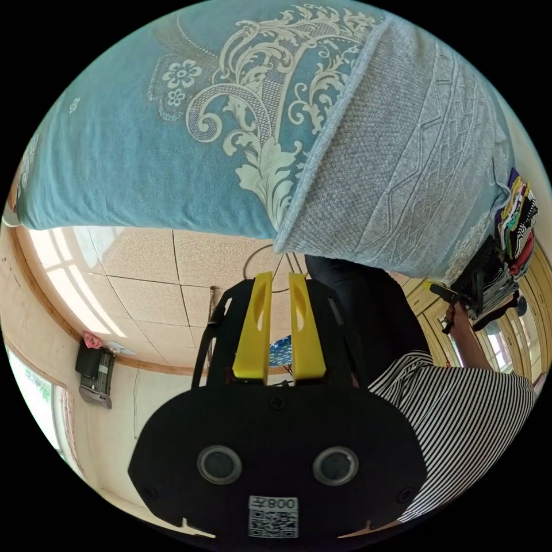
The range from the camera to pixel (180,375) is 84.7 in.
The estimated depth of pixel (146,275) from the camera is 31.3 in.
The z-distance from the camera to pixel (294,227) is 7.3 in.
As far as I can tell, pixel (407,249) is 10.3 in from the camera.
Checking pixel (278,217) against pixel (375,367), the farther from the camera turns out to be pixel (375,367).
Pixel (411,198) is at a depth of 7.3 in.
